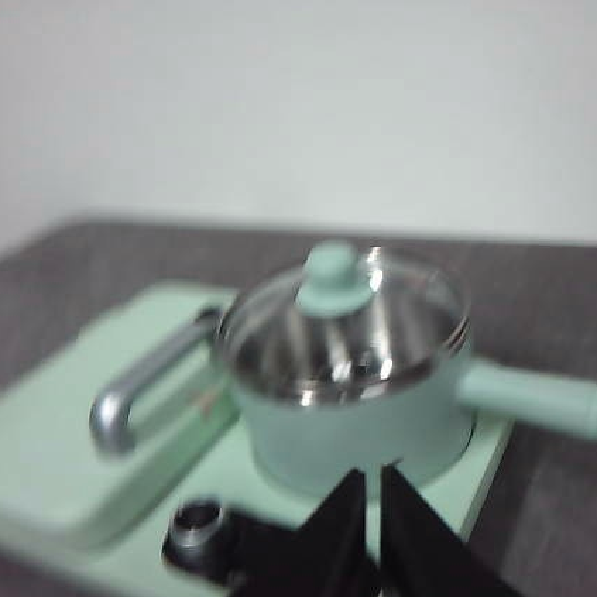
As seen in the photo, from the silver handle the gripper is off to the right.
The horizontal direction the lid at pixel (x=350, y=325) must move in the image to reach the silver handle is left.
